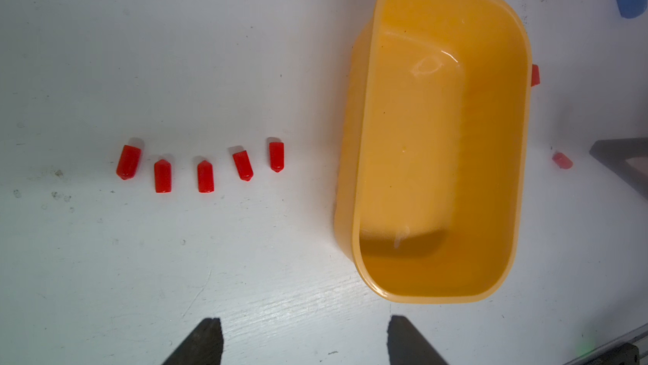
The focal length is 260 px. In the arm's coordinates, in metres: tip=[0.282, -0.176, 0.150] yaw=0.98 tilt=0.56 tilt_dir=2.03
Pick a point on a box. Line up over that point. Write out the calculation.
Box: pixel (420, 155)
Spot straight below the gripper: (259, 246)
Offset right in the image ≈ 0.168 m
Offset up in the image ≈ 0.080 m
Image right, in the arm's axes = (cos(yaw), sin(yaw)) = (cos(0.98), sin(0.98)) = (0.557, 0.830)
Image up, in the arm's axes = (-sin(yaw), cos(yaw)) = (-0.830, 0.557)
Move = offset right × image right + offset up × image up = 0.168 × (0.557, 0.830) + 0.080 × (-0.830, 0.557) = (0.027, 0.184) m
Goal = tip + move = (0.282, -0.176) + (0.027, 0.184) = (0.309, 0.008) m
Length of the move = √(0.027² + 0.184²) = 0.186 m
Lined up before moving (within 0.02 m)? 0.186 ≥ 0.02, so no
